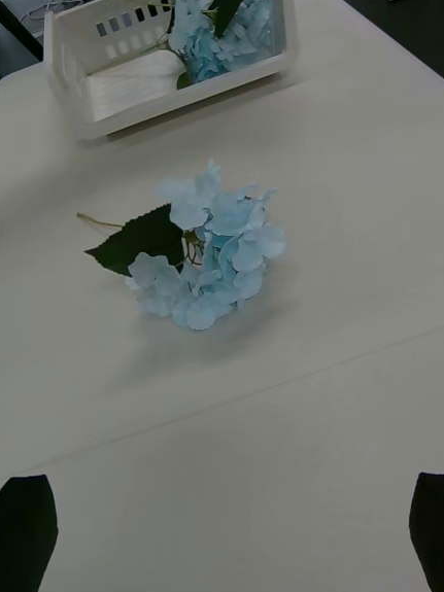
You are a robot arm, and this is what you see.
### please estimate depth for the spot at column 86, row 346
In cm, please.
Maybe 43.2 cm.

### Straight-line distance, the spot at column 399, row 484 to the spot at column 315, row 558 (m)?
Estimated: 0.080 m.

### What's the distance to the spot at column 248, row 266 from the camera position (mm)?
That's 361 mm.

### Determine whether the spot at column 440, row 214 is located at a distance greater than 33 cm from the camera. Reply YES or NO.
YES.

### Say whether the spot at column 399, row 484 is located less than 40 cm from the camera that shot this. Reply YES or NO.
YES.

